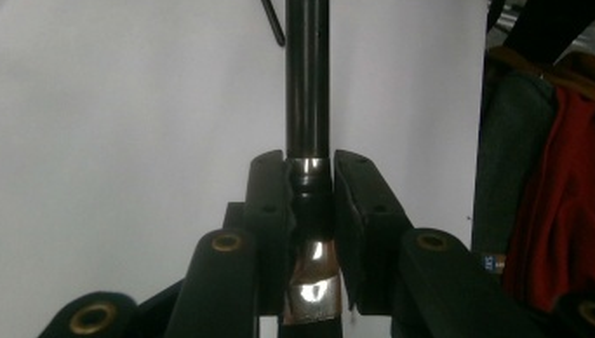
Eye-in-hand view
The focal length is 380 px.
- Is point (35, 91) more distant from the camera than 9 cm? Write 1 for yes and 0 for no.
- 1
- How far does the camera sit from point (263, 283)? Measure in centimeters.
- From where the picture was taken, point (263, 283) is about 7.4 cm away.
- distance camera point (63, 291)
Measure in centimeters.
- The distance between the lens and point (63, 291) is 16.7 cm.
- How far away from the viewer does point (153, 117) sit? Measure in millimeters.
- The camera is separated from point (153, 117) by 206 mm.
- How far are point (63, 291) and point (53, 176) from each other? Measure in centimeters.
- The distance from point (63, 291) to point (53, 176) is 5.8 cm.
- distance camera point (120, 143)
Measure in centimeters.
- In this image, the depth of point (120, 143) is roughly 19.7 cm.
